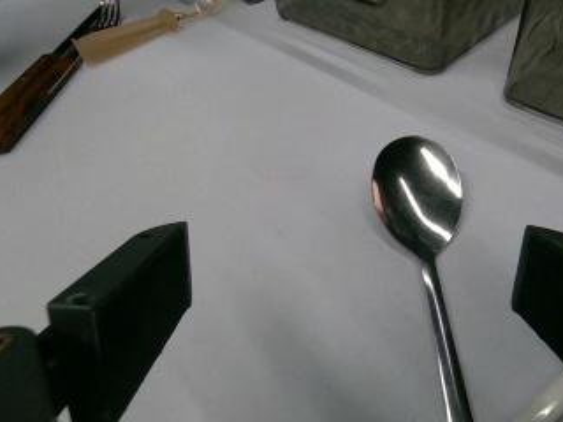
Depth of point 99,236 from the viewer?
187mm

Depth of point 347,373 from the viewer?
121mm

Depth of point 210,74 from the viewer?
262mm

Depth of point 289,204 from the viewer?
172mm

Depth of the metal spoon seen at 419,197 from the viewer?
146mm

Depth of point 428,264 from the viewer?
137mm

